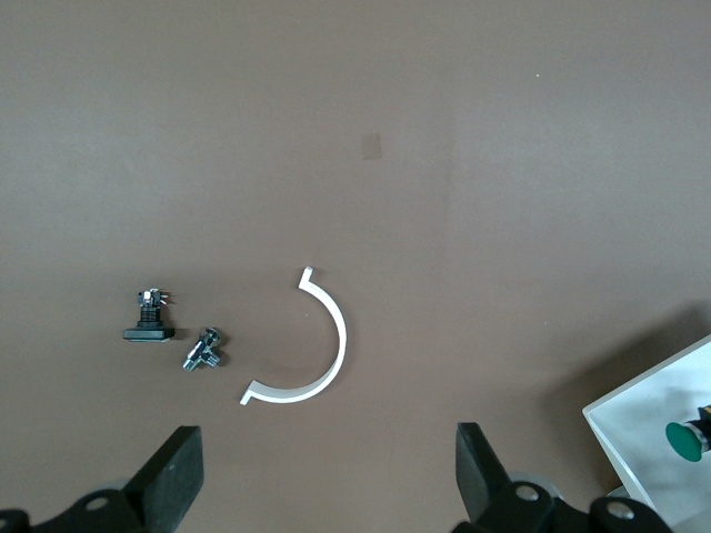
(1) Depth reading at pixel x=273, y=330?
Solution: ~552 millimeters
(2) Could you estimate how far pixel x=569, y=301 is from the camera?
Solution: ~550 millimeters
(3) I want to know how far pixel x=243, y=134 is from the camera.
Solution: ~517 millimeters
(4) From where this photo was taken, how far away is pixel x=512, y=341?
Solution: ~557 millimeters
